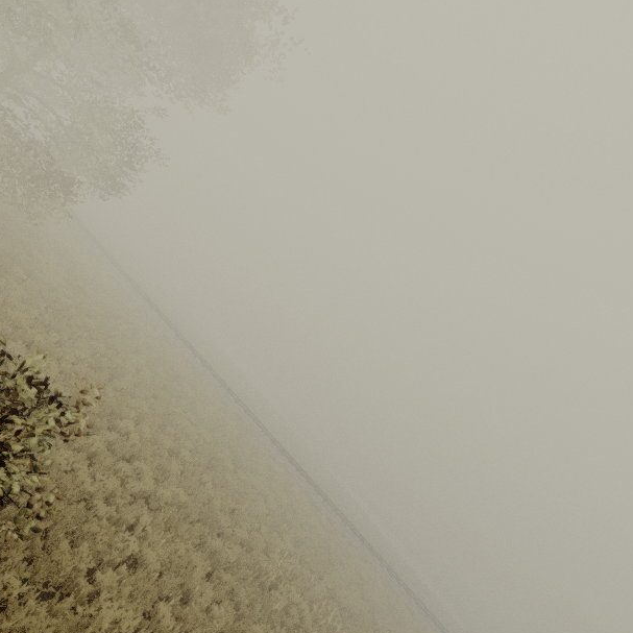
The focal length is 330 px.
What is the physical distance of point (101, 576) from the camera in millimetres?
5842

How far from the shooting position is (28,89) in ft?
64.8

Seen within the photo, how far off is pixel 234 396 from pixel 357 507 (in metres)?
27.7

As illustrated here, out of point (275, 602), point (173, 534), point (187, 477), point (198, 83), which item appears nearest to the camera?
point (173, 534)

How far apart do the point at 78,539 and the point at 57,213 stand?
14.9 meters

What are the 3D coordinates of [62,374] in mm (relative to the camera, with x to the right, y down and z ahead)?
(-7394, 1712, 9545)

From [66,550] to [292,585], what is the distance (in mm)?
8149

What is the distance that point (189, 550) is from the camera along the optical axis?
28.6 ft

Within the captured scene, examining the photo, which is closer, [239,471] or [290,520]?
[239,471]

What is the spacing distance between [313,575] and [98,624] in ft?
38.3

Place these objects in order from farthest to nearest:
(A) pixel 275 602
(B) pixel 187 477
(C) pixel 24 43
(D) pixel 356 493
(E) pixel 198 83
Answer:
(D) pixel 356 493, (E) pixel 198 83, (C) pixel 24 43, (B) pixel 187 477, (A) pixel 275 602

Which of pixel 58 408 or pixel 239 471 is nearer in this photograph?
pixel 58 408

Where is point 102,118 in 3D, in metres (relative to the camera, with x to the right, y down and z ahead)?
(-9.89, -9.10, 15.43)

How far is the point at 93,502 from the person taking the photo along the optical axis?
281 inches

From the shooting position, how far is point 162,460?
10.3 meters

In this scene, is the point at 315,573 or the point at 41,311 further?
the point at 315,573

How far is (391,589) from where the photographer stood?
80.3ft

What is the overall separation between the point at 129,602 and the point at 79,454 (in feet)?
11.1

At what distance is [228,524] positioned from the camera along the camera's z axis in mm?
11256

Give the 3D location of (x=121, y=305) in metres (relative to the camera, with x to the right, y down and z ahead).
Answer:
(-13.13, -0.72, 22.24)

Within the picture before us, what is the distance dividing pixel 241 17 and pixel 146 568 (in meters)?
24.1
